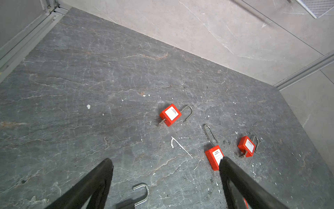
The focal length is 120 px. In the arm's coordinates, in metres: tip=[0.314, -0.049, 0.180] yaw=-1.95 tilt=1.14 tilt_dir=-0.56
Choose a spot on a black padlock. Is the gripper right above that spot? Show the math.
Black padlock: at (142, 193)
Going straight down, the gripper lands at: (132, 181)
Gap right in the picture ≈ 0.022 m
Gap up in the picture ≈ -0.016 m
Picture right, in the arm's axes = (cos(yaw), sin(yaw)) = (cos(-1.95), sin(-1.95)) = (-0.370, -0.929)
Picture up, in the arm's axes = (-sin(yaw), cos(yaw)) = (0.929, -0.370)
Move = gap right × picture right + gap up × picture up = 0.022 × (-0.370, -0.929) + (-0.016) × (0.929, -0.370) = (-0.023, -0.015) m
New position = tip + move = (0.314, -0.049) + (-0.023, -0.015) = (0.291, -0.064) m
Length of the move = √((-0.023)² + (-0.015)²) = 0.027 m
Lined up (within 0.02 m)? 0.027 ≥ 0.02, so no
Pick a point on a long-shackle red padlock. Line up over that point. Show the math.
Long-shackle red padlock: at (213, 155)
Going straight down, the gripper lands at: (132, 181)
Gap right in the picture ≈ 0.186 m
Gap up in the picture ≈ 0.052 m
Picture right, in the arm's axes = (cos(yaw), sin(yaw)) = (cos(-1.95), sin(-1.95)) = (-0.370, -0.929)
Picture up, in the arm's axes = (-sin(yaw), cos(yaw)) = (0.929, -0.370)
Move = gap right × picture right + gap up × picture up = 0.186 × (-0.370, -0.929) + 0.052 × (0.929, -0.370) = (-0.021, -0.192) m
New position = tip + move = (0.314, -0.049) + (-0.021, -0.192) = (0.293, -0.241) m
Length of the move = √((-0.021)² + (-0.192)²) = 0.193 m
Lined up to begin with (within 0.02 m)? 0.193 ≥ 0.02, so no
